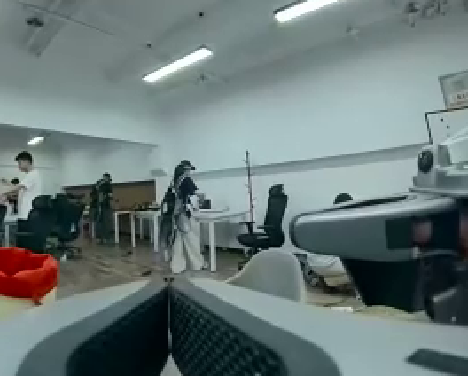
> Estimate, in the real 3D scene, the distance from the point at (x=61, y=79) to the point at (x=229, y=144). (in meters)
3.01 metres
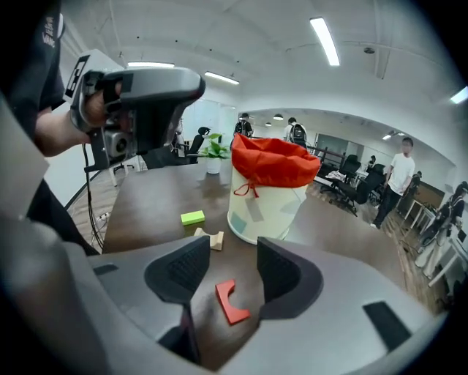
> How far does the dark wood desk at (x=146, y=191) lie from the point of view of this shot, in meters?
0.39 metres
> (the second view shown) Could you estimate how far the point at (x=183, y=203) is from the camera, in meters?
0.36 metres
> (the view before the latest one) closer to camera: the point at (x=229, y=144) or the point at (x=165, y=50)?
The point at (x=165, y=50)
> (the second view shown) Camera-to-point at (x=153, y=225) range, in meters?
0.25 metres
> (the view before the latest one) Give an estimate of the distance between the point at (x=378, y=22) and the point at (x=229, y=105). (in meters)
2.60 metres
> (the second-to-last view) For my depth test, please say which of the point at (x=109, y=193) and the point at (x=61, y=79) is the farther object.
The point at (x=109, y=193)
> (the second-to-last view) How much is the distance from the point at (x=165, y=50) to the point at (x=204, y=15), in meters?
0.87 metres
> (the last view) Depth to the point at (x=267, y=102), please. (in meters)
3.53 metres
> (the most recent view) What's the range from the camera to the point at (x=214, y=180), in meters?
0.56 metres
